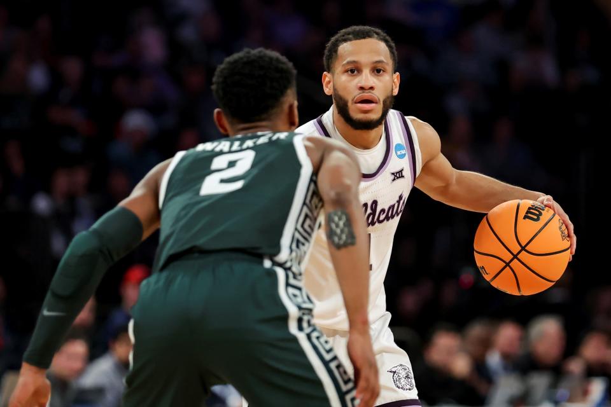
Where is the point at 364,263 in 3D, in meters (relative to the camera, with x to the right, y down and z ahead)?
(0.21, 0.22, 7.03)

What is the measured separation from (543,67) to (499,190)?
57.7ft

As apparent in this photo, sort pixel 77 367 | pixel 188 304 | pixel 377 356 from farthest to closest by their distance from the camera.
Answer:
pixel 77 367 → pixel 377 356 → pixel 188 304

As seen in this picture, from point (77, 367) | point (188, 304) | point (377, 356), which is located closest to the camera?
point (188, 304)

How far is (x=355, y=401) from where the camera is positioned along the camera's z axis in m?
6.83

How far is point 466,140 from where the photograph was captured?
26.2 m

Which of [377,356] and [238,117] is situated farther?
[377,356]

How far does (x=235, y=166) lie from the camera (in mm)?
7230

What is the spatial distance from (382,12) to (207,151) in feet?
69.1

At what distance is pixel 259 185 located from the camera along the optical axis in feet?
23.3

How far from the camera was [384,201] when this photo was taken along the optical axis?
10.4 meters

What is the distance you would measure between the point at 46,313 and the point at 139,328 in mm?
469

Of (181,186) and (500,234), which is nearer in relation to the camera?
(181,186)

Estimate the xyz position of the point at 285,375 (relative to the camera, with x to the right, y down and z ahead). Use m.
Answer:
(-0.07, 0.58, 6.59)

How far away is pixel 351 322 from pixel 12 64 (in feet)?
53.1

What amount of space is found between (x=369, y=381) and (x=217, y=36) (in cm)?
1872

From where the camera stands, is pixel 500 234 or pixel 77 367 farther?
pixel 77 367

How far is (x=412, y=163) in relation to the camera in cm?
1068

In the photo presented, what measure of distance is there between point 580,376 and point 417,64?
8.03 metres

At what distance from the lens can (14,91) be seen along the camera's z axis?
2241cm

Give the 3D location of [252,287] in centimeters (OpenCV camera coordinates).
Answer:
(-18, 29, 677)

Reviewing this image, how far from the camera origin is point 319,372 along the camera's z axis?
6660 mm

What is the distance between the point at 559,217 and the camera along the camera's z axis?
1075 centimetres
